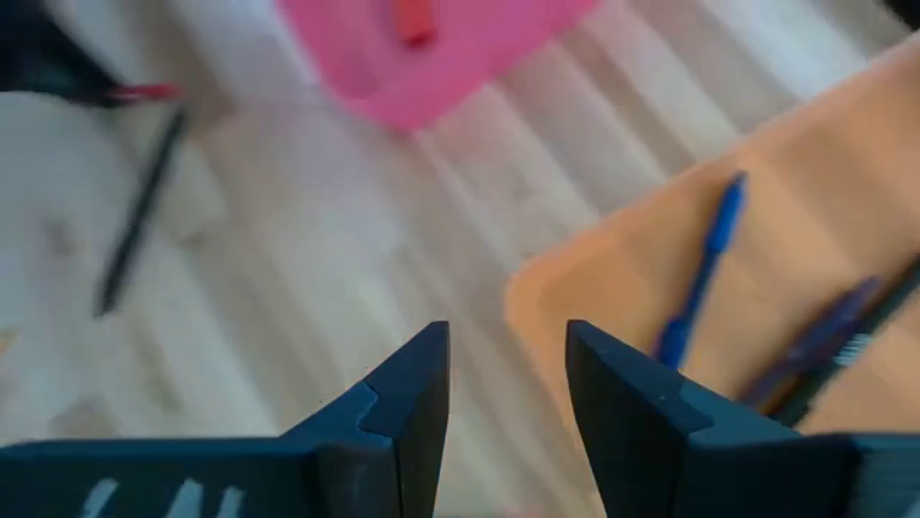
**What is the full left/right, up/down, forward/back move of the jaws toward the red eraser at (414, 22)? Measure in millimeters. No need to be exact.**
Left by 44 mm, up by 91 mm, forward by 214 mm.

**how far do the fingers have to go forward to get to the blue pen at (702, 281)
Measure in millimeters. No need to be exact.**
Roughly 128 mm.

**Looking at the image, does the blue pen at (702, 281) sit to the right of the end effector? Reply YES or NO.**
YES.

